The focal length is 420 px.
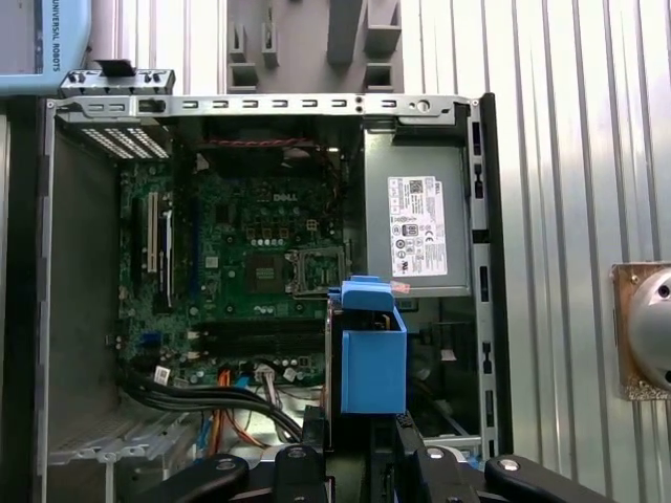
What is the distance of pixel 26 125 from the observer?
0.975ft

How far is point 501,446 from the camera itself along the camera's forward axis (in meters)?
0.300

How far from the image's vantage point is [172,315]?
1.453ft

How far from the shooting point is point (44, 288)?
29.3 centimetres

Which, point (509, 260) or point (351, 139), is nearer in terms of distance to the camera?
point (351, 139)

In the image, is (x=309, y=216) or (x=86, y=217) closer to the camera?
(x=86, y=217)

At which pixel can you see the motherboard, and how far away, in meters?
(242,253), 0.452 meters

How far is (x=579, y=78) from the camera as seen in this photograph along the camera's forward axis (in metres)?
0.503

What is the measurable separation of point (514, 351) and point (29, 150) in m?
0.500

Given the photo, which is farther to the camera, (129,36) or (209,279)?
(129,36)

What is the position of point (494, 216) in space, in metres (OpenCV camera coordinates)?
(0.119, -0.030, 0.311)

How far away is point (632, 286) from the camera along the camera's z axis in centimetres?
47.7

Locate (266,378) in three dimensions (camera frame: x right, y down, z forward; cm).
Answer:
(-6.9, 12.2, 41.3)

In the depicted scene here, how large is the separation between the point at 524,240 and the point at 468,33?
0.860 ft

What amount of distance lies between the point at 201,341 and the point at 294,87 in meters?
0.303

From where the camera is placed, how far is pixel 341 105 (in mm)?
309

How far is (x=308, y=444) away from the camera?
0.394ft

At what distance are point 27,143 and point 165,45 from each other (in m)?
0.250

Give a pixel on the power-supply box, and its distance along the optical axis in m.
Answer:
(414, 220), 0.321 m
